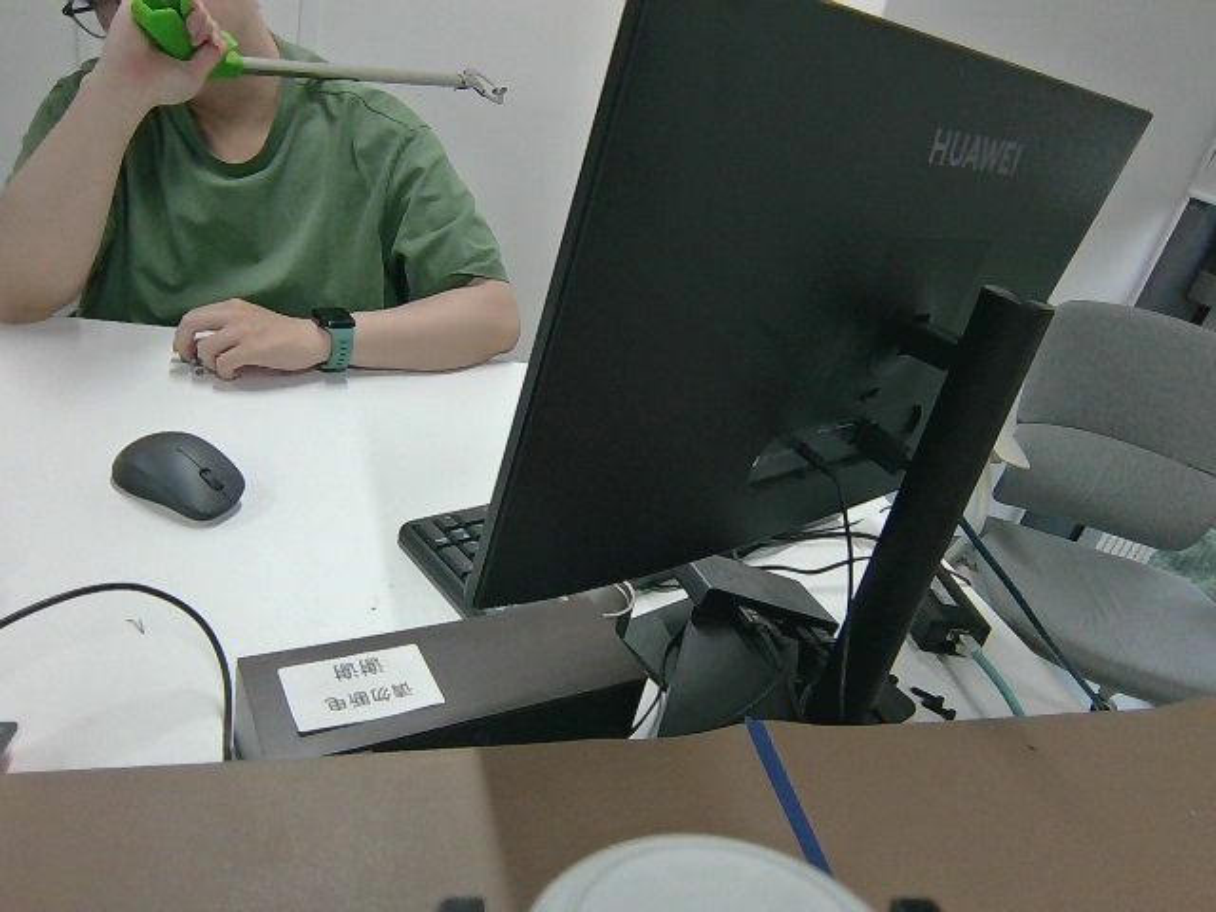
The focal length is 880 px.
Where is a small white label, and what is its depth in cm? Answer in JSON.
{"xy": [390, 683], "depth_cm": 48.9}
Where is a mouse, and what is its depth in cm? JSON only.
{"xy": [175, 470], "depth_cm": 68.4}
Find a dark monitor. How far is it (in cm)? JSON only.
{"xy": [812, 179], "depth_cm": 41.6}
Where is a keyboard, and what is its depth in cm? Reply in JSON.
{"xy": [441, 542], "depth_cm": 69.9}
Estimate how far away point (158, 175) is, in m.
0.95
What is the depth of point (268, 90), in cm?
93.6
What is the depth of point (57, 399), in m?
0.78
